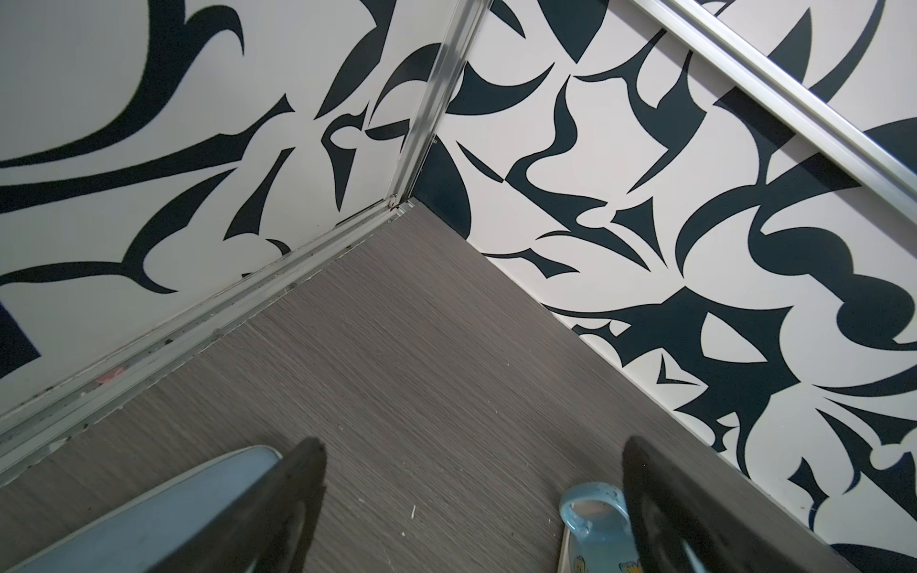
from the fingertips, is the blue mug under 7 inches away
no

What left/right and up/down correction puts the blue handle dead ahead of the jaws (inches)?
Pointing the fingers straight at the blue handle calls for a shift of 4.8 inches right and 9.6 inches down.

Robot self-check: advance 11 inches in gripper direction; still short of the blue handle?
no

